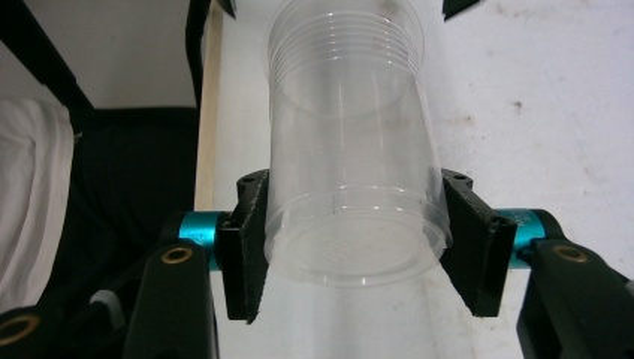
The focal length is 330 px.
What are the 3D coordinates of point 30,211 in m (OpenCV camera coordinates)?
(-0.277, 0.032, 0.312)

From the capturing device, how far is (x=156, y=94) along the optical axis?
975 millimetres

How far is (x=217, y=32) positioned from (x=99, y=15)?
1.096 meters

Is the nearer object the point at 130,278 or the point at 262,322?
the point at 130,278

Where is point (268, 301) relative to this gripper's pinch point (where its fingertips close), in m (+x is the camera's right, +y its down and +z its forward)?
(-0.040, 0.073, 0.099)

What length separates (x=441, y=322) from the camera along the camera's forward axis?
0.209 meters

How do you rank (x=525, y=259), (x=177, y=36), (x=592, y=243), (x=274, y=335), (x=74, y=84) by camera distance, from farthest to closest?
1. (x=177, y=36)
2. (x=74, y=84)
3. (x=592, y=243)
4. (x=274, y=335)
5. (x=525, y=259)

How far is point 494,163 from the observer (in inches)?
10.15

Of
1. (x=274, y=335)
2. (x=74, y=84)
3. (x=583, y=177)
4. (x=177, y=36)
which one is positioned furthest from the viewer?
(x=177, y=36)

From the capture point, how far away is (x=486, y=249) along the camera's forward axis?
72 millimetres

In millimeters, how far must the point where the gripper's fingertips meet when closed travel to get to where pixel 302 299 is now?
125

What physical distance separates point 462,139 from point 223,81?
0.208 m

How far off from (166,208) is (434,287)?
292mm

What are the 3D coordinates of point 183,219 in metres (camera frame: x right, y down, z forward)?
(-0.032, 0.010, 0.077)

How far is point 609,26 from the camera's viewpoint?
32.6 cm

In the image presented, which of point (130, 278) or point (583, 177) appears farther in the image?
point (583, 177)

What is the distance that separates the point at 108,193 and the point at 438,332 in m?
0.351

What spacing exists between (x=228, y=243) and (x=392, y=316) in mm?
170

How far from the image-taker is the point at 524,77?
296mm

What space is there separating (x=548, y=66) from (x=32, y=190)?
1.688 ft

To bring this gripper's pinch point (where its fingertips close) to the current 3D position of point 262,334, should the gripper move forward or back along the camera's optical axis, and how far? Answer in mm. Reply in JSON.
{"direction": "forward", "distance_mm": 91}

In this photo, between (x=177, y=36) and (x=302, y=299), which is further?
(x=177, y=36)

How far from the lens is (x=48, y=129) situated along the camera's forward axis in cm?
35.8

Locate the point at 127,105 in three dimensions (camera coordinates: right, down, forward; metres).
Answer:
(-0.560, -0.218, 0.958)

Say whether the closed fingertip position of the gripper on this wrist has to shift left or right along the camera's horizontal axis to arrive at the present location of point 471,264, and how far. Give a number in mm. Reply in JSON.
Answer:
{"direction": "right", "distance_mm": 29}

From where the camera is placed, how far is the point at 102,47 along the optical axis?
1.039 metres

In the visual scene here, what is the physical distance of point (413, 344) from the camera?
0.668 ft
